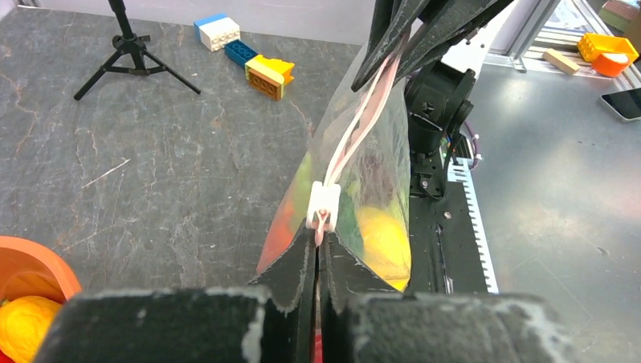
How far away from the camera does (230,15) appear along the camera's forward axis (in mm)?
706

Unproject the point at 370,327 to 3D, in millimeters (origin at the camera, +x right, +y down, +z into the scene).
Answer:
(5, 14, 33)

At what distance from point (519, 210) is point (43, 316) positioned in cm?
56.8

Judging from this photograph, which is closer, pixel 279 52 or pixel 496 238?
pixel 496 238

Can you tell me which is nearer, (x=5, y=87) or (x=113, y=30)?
(x=5, y=87)

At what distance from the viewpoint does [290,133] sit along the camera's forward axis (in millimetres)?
549

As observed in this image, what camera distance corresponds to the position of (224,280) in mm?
405

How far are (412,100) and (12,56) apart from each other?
2.170 feet

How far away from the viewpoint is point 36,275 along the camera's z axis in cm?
26.6

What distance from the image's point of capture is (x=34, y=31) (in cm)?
62.8

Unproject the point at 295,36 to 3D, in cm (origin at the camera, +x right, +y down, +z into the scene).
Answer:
(-5.3, -30.4, 72.7)

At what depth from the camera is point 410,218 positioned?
479 mm

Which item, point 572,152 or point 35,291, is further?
point 572,152

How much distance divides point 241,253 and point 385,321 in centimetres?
41.4

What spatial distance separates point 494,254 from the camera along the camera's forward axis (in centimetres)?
46.0

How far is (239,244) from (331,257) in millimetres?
355

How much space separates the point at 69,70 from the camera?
58.0 cm

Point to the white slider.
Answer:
(324, 205)
